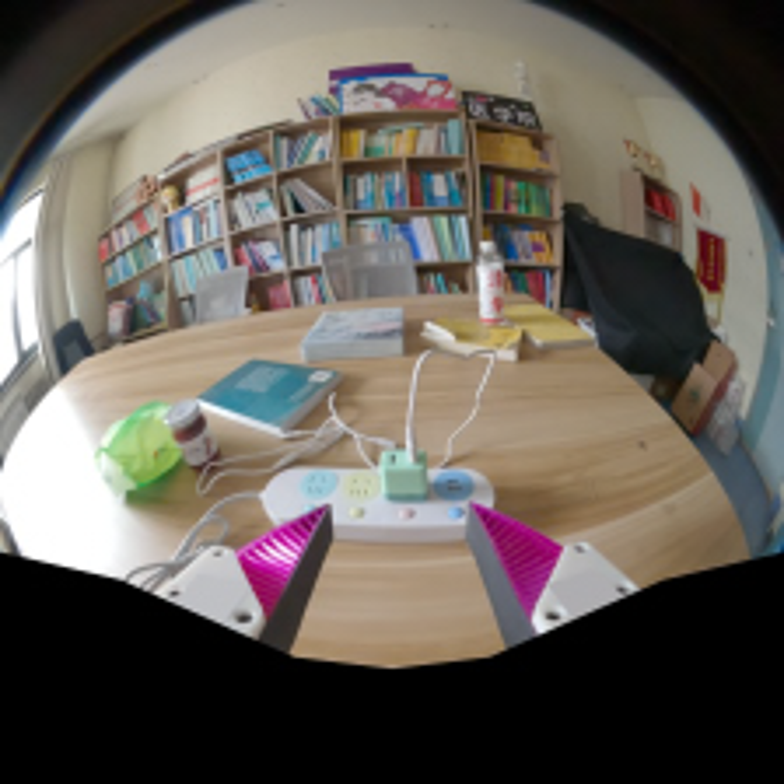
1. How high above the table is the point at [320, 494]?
Its height is 3.0 cm.
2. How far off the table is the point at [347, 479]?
Its height is 3.0 cm.
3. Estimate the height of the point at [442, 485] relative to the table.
Its height is 3.0 cm.
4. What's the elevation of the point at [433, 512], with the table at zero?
Its height is 3.0 cm.
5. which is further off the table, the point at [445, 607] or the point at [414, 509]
It's the point at [414, 509].
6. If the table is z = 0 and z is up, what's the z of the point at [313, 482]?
Its height is 3.0 cm.
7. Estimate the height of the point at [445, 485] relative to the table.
It's 3.0 cm up.
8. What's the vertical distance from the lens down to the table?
It's 26.3 cm up.
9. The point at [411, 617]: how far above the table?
It's 0.0 cm up.
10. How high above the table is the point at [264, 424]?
It's 1.7 cm up.
